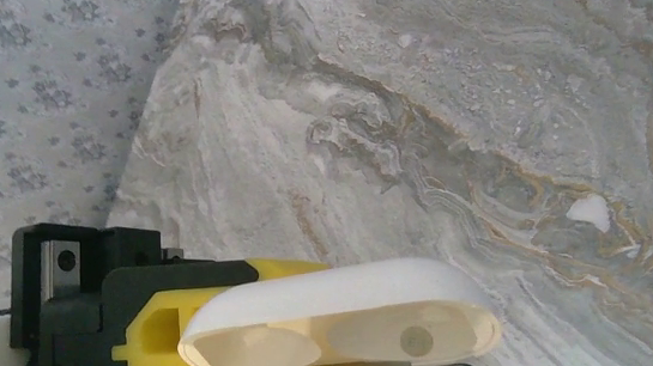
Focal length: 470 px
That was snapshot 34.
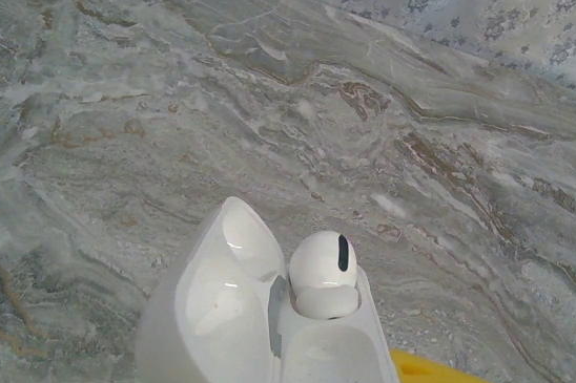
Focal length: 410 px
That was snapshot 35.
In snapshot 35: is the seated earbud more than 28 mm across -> Nope
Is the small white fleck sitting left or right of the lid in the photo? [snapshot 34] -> Right
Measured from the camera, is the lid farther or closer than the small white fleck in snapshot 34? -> Closer
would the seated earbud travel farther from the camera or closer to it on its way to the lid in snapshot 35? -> Closer
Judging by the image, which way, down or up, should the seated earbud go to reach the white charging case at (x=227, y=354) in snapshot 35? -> Down
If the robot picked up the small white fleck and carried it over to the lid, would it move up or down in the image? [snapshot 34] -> Down
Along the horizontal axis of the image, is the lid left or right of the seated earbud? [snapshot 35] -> Left
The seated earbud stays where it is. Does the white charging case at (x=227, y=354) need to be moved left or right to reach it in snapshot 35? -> Right
